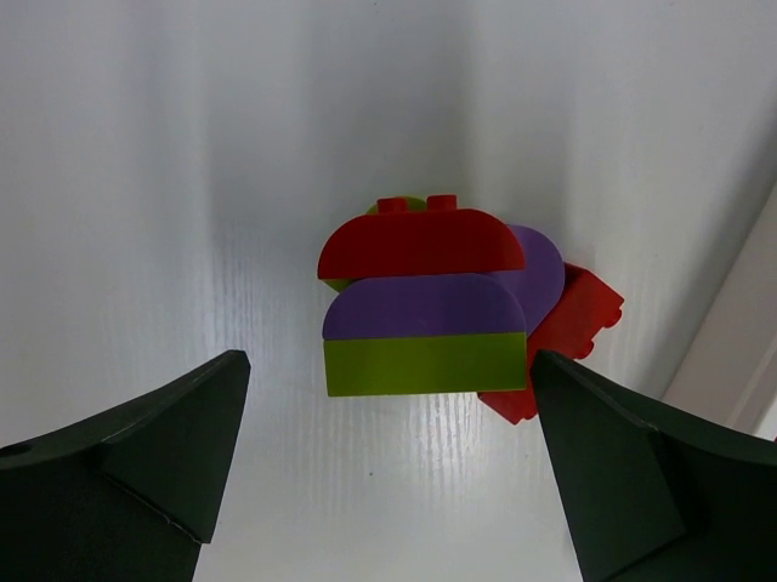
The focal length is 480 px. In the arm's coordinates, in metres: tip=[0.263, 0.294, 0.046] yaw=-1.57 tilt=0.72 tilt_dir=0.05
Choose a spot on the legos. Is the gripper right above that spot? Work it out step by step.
Legos: pixel (425, 327)
Spot straight below the gripper: (388, 365)
Gap right in the image ≈ 0.012 m
Gap up in the image ≈ 0.012 m
Image right, in the arm's axes = (cos(yaw), sin(yaw)) = (cos(-1.57), sin(-1.57)) = (0.001, -1.000)
Image up, in the arm's axes = (-sin(yaw), cos(yaw)) = (1.000, 0.001)
Move = gap right × image right + gap up × image up = 0.012 × (0.001, -1.000) + 0.012 × (1.000, 0.001) = (0.012, -0.012) m
Target = tip + move = (0.263, 0.294) + (0.012, -0.012) = (0.275, 0.282) m
Distance to move = √(0.012² + (-0.012)²) = 0.017 m
Lined up (within 0.02 m)? 0.017 < 0.02, so yes
